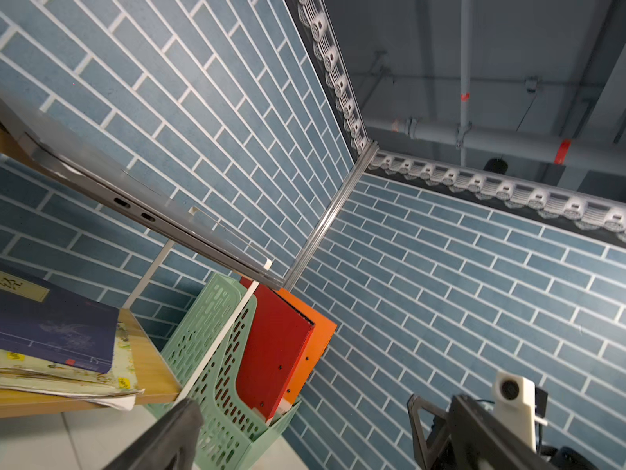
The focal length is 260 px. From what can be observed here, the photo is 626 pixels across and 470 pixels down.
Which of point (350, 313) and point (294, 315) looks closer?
point (294, 315)

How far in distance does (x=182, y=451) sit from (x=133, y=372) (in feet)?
0.97

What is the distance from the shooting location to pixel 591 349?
0.51 meters

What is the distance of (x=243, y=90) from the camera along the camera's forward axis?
2.022ft

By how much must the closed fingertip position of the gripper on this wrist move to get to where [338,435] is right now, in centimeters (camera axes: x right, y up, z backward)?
(6.6, -44.8, -58.3)

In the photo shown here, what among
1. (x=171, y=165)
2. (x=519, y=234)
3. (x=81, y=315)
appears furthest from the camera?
(x=519, y=234)

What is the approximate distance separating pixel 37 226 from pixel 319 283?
667mm

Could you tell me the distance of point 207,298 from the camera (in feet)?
1.78

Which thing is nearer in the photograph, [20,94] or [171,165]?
[20,94]

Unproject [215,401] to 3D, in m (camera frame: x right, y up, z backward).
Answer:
(-0.179, -0.288, -0.479)

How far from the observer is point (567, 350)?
53.2cm

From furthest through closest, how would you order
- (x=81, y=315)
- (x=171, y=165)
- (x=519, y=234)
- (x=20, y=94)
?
(x=519, y=234) → (x=171, y=165) → (x=20, y=94) → (x=81, y=315)

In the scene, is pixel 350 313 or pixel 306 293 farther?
pixel 306 293

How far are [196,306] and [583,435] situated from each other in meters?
0.81

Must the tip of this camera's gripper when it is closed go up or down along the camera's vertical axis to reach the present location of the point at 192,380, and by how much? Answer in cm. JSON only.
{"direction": "down", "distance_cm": 12.3}

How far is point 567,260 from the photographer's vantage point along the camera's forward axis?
1.961ft

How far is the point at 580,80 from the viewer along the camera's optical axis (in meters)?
1.61

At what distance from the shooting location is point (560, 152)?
1.51 meters

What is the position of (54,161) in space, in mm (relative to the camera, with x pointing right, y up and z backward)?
(-159, 42, -173)

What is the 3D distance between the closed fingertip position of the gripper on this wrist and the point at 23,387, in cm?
26.8

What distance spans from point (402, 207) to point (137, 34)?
0.74 m

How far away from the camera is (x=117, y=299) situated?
57.5cm

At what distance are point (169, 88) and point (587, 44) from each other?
2.17 meters

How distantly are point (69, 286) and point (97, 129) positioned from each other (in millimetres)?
276

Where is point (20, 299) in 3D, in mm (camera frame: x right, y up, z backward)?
(-304, -63, -284)

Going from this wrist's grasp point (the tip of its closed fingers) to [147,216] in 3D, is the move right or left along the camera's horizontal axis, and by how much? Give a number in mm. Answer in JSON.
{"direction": "left", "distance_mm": 143}

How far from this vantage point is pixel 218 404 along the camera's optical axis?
0.53 m
